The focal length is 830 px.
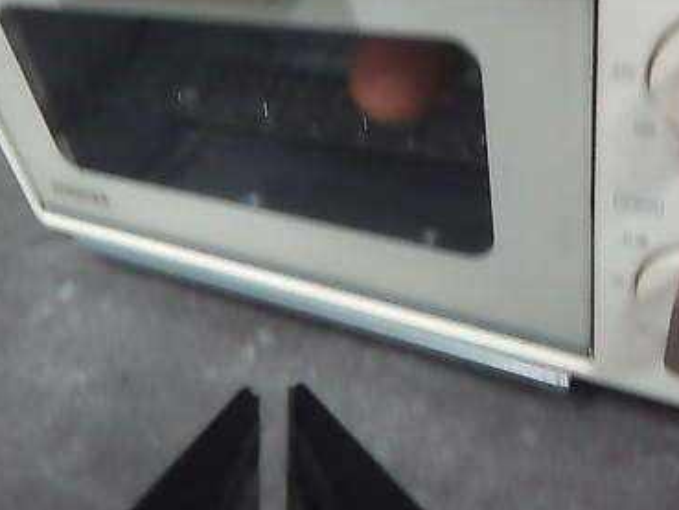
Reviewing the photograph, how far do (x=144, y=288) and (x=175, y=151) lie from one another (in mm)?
100

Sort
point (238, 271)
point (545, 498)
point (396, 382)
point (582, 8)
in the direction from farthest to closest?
point (238, 271) > point (396, 382) > point (545, 498) > point (582, 8)

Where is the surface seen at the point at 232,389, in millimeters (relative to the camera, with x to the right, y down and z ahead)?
(-48, 60, 370)

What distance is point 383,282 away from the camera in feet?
1.116

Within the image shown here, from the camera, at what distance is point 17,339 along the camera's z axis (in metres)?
0.417

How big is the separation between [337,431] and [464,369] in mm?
259

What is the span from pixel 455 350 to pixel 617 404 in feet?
0.207

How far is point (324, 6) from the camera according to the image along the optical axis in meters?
0.259

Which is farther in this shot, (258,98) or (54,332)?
(258,98)

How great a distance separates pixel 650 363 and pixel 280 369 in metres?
0.155

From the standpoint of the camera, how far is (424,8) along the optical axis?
24.4 centimetres

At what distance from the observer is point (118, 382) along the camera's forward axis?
384 mm

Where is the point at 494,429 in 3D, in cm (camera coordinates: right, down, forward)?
(6.0, 6.8, 33.4)

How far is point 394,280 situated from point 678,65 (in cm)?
14.6

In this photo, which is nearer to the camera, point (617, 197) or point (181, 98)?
point (617, 197)

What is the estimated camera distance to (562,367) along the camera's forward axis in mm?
314

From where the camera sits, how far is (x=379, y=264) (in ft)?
1.093

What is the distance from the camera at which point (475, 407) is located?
343mm

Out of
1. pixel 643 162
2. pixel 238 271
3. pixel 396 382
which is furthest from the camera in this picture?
pixel 238 271

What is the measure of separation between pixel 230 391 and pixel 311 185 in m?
0.111

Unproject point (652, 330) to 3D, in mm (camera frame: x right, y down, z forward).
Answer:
(101, 24, 282)

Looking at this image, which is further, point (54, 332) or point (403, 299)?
point (54, 332)

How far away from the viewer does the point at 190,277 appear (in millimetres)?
410
